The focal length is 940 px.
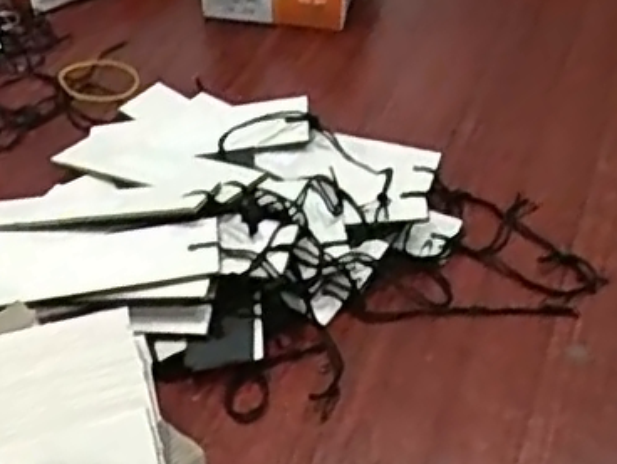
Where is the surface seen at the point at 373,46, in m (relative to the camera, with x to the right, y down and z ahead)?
(0.045, -0.128, 0.642)

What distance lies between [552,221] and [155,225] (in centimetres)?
21.9

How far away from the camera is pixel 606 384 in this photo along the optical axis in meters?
0.439

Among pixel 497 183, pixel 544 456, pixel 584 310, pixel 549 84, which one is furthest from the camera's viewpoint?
pixel 549 84

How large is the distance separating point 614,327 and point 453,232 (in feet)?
0.318

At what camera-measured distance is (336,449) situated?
41.5 cm

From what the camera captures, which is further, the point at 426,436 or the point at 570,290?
the point at 570,290

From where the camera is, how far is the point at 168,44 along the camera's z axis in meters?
0.637

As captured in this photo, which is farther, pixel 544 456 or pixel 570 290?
pixel 570 290

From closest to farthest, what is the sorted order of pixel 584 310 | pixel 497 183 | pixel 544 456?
pixel 544 456, pixel 584 310, pixel 497 183

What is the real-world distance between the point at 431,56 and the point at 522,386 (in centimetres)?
27.2

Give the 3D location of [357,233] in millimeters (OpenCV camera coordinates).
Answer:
(26, 1, 487)

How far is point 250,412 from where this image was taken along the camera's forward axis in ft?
1.405

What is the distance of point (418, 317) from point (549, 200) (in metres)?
0.120

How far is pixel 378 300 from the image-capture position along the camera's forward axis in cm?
47.0

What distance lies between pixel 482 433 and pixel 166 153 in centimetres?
22.3

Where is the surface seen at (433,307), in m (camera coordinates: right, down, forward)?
(0.062, 0.037, 0.466)

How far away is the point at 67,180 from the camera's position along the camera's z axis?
1.701 ft

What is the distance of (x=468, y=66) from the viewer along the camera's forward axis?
61.9 centimetres

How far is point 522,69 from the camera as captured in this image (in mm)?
609

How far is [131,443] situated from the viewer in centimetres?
32.4

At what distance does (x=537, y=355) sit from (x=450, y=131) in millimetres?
172

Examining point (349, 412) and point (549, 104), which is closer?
point (349, 412)
